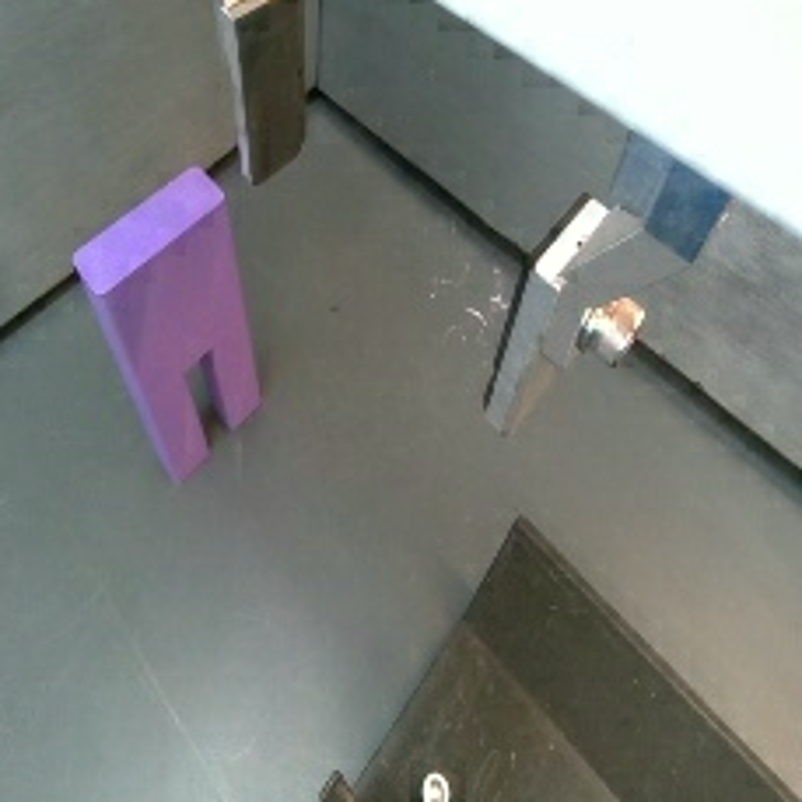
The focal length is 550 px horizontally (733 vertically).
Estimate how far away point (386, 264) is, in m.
0.322
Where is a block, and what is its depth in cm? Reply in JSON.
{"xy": [162, 285], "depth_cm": 19.7}
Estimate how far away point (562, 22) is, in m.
0.069
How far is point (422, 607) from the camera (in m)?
0.233
